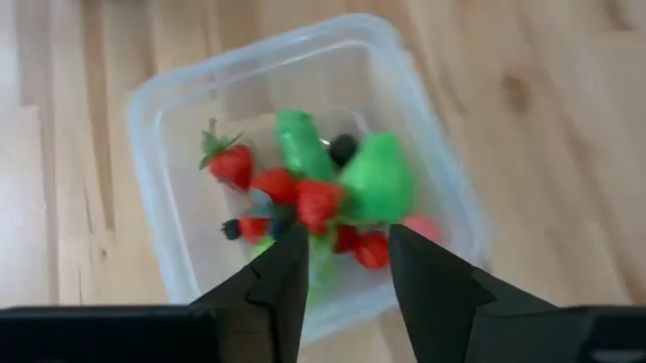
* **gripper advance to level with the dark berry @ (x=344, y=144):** 13.3 cm.
